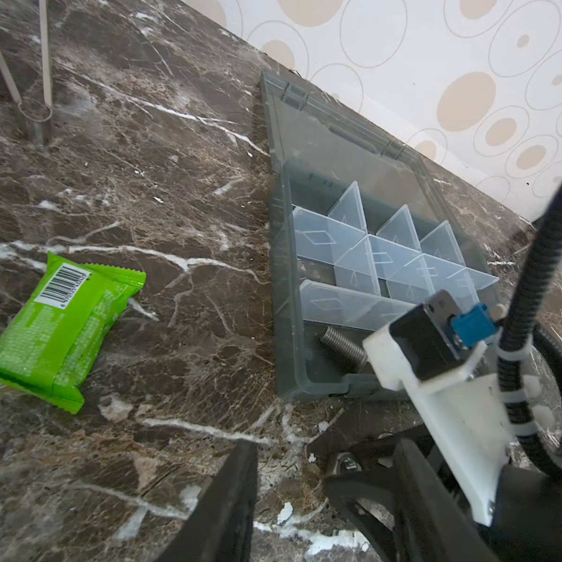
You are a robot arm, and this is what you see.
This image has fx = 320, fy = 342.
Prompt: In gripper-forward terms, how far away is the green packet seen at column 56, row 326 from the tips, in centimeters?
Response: 7.7

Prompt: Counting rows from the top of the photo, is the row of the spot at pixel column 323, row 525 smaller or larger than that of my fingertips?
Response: larger

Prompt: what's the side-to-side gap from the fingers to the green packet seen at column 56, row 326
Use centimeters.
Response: left by 13.7

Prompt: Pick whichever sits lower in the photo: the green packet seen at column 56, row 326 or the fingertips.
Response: the fingertips

